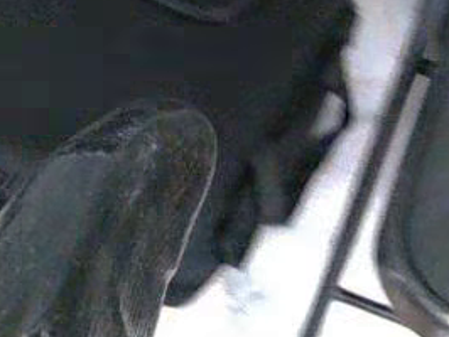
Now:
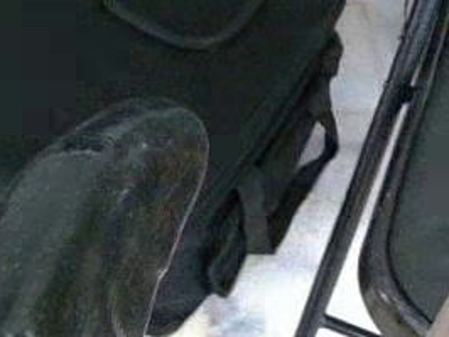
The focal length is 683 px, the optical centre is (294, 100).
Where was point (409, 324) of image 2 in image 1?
[422, 304]
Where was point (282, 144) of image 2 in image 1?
[296, 115]
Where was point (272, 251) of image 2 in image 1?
[286, 222]
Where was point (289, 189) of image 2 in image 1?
[303, 159]
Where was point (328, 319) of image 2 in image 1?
[342, 292]
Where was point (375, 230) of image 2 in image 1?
[391, 210]
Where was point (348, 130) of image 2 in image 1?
[362, 98]
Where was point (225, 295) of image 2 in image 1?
[240, 266]
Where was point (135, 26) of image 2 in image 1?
out of view
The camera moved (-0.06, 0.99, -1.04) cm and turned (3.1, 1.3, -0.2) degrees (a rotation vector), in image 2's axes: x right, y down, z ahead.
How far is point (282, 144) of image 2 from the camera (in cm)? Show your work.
In image 1: (296, 115)
Lens distortion: small
Corrected for the turn = (296, 115) rotated by (-3.1, -1.3, 0.2) degrees = (280, 152)
Parallax in y = 152 − 144 = 8 px, too small to triangulate
Depth by eye ≈ 78.7 cm
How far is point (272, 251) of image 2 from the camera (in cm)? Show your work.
In image 1: (286, 222)
Lens distortion: small
Corrected for the turn = (286, 222) rotated by (-3.1, -1.3, 0.2) degrees = (270, 261)
Parallax in y = 261 − 251 = 10 px
Pixels from centre = 261 − 100 = 161 px
Depth = (focal length × move down − pixels from centre × move ahead) / parallax = (683 × 0.99 − 161 × (-1.04)) / 10 = (676.17 − (-167.44)) / 10 = 843.61 / 10 = 84.4 cm
